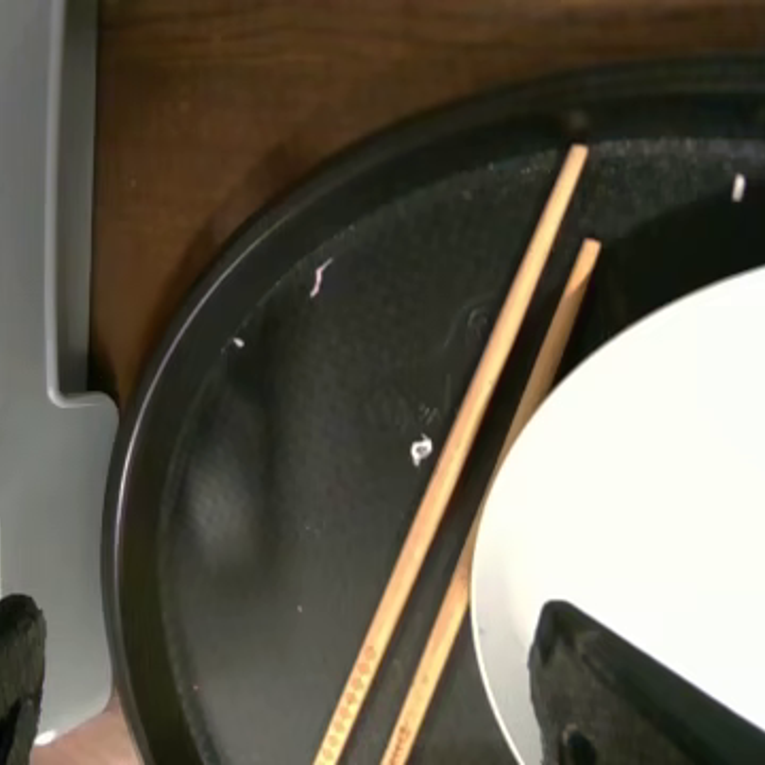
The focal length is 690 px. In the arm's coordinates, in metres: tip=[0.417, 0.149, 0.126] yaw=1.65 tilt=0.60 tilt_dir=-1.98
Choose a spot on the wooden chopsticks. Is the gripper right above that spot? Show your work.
Wooden chopsticks: pixel (453, 464)
Where the gripper would land: (497, 453)
Error right in the picture ~ -0.018 m
Error up in the picture ~ -0.010 m
Picture right, in the arm's axes = (cos(yaw), sin(yaw)) = (cos(1.65), sin(1.65)) = (-0.079, 0.997)
Picture up, in the arm's axes = (-sin(yaw), cos(yaw)) = (-0.997, -0.079)
Move = error right * picture right + error up * picture up = -0.018 * (-0.079, 0.997) + (-0.010) * (-0.997, -0.079) = (0.011, -0.017) m
New position = tip + move = (0.417, 0.149) + (0.011, -0.017) = (0.428, 0.132) m
Length of the move = sqrt(0.011**2 + (-0.017)**2) = 0.02025 m
Lined up (within 0.02 m)? 0.02025 >= 0.02, so no
